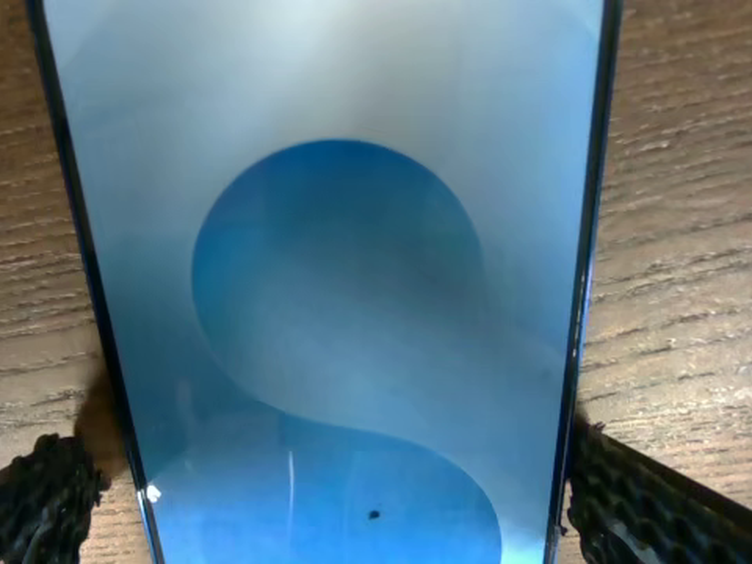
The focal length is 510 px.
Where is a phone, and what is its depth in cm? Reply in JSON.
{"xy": [332, 151], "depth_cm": 7.5}
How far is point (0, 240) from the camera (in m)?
0.084
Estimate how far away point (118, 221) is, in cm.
7.9
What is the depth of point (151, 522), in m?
0.096
